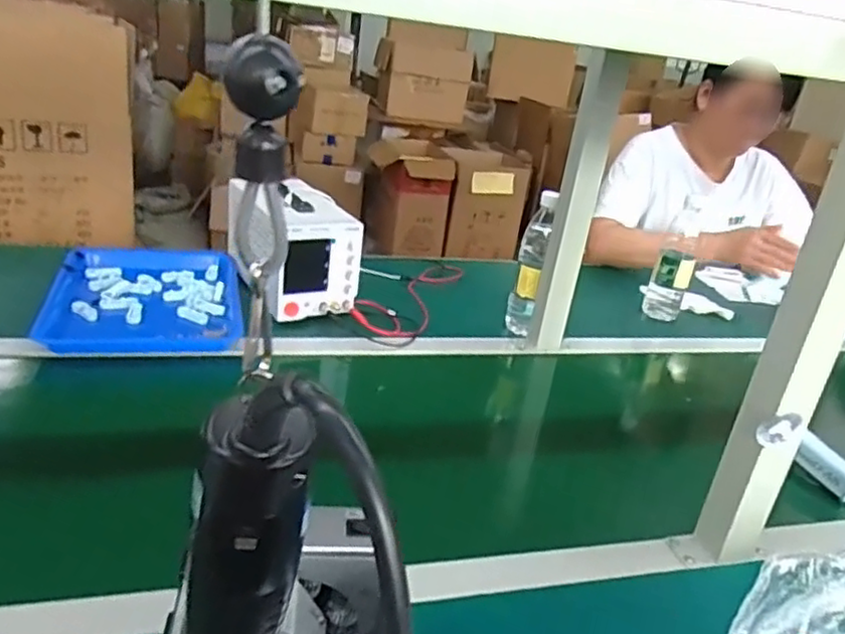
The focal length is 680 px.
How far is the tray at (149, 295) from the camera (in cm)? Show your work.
Edges: (31, 327), (244, 326)
Real span: about 32.2 cm
Span in the image = sqrt((244 - 31)^2 + (327 - 326)^2) = 213 px
Distance = focal length * real span / span in the image = 680 * 32.2 / 213 = 102.8 cm
